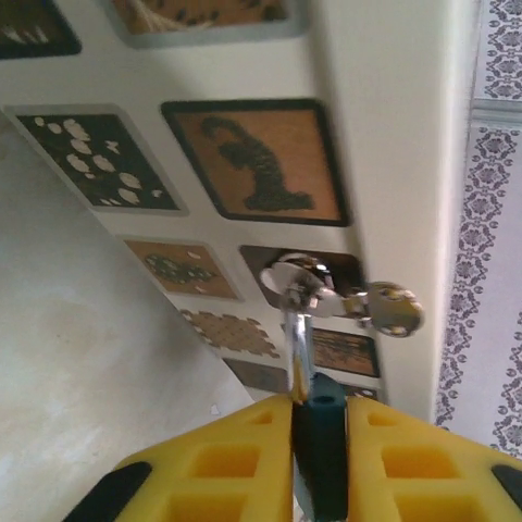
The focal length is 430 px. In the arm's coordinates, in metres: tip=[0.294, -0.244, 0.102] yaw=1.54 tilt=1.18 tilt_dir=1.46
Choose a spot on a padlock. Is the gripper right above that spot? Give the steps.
Padlock: at (322, 436)
Going straight down, the gripper lands at: (44, 323)
Error right in the image ≈ -0.010 m, after correcting for the viewing angle (in raw pixels, the point is right of the landing spot)
Error up in the image ≈ 0.010 m, after correcting for the viewing angle (in raw pixels, the point is below the landing spot)
Image right, in the arm's axes = (cos(yaw), sin(yaw)) = (cos(1.54), sin(1.54)) = (0.031, 1.000)
Image up, in the arm's axes = (-sin(yaw), cos(yaw)) = (-1.000, 0.031)
Move = error right × image right + error up × image up = -0.010 × (0.031, 1.000) + 0.010 × (-1.000, 0.031) = (-0.010, -0.010) m
Goal = tip + move = (0.294, -0.244) + (-0.010, -0.010) = (0.284, -0.254) m
Length of the move = √((-0.010)² + (-0.010)²) = 0.014 m
Lined up (within 0.02 m)? 0.014 < 0.02, so yes
